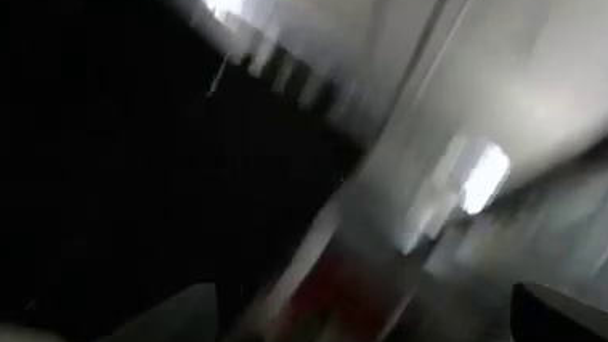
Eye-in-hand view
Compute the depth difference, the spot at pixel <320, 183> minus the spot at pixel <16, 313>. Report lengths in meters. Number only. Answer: 0.24
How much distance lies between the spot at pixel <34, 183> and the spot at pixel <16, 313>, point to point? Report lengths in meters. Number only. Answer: 0.32
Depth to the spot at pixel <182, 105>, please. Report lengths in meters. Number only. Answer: 1.28
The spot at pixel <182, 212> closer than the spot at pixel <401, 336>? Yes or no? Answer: Yes.
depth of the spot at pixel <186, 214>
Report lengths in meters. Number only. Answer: 1.32
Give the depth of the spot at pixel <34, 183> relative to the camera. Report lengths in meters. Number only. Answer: 1.18
